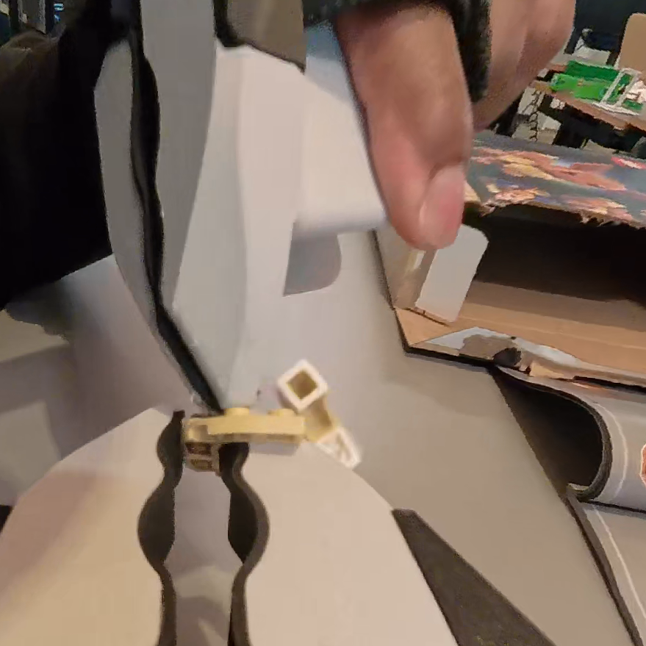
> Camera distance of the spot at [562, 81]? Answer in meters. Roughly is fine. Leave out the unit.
3.94
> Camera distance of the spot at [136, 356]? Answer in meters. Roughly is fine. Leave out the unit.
0.33
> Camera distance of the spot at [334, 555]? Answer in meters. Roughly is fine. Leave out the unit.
0.08
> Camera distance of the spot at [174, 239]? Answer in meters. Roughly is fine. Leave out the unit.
0.11
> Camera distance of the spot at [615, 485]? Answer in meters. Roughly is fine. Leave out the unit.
0.28
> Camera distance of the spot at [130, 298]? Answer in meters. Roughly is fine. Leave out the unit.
0.38
